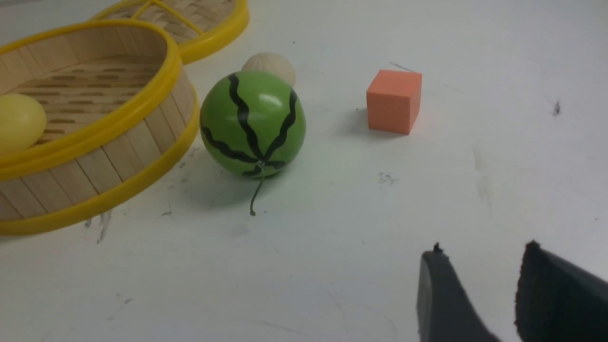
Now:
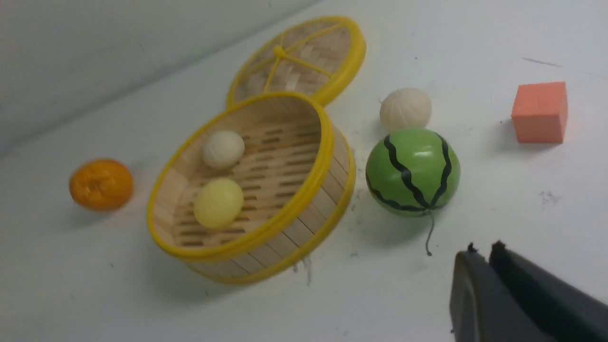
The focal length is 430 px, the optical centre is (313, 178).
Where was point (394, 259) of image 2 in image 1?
[210, 221]
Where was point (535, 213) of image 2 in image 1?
[370, 192]
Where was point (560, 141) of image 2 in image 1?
[407, 133]
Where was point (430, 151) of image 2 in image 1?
[276, 98]
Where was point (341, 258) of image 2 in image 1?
[149, 214]
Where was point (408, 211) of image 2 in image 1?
[239, 161]
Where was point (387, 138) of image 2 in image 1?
[234, 73]
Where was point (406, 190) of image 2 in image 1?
[240, 130]
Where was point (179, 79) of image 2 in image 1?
[29, 11]
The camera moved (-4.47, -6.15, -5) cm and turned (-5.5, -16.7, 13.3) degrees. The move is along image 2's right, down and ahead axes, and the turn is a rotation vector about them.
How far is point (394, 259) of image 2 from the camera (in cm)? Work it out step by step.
Same point in image 1: (210, 221)
Lens distortion: small
Without the rotation = (210, 221) rotated by (5.5, 16.7, -13.3) degrees = (344, 187)
Shift in y = 187 - 259 = -72 px
Pixels from centre = 187 - 178 = 9 px
Depth = (focal length · move down - pixels from centre · move ahead) / shift = (430 · (-6.15) - 9 · (-5)) / (-72) = (-2644.5 - (-45)) / (-72) = -2599.5 / (-72) = 36.1 cm
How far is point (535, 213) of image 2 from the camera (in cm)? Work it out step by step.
Same point in image 1: (370, 192)
Lens distortion: small
Without the rotation = (370, 192) rotated by (5.5, 16.7, -13.3) degrees = (503, 120)
Shift in y = 120 - 213 = -93 px
Pixels from centre = 120 - 178 = -58 px
Depth = (focal length · move down - pixels from centre · move ahead) / shift = (430 · (-6.15) - (-58) · (-5)) / (-93) = (-2644.5 - 290) / (-93) = -2934.5 / (-93) = 31.6 cm
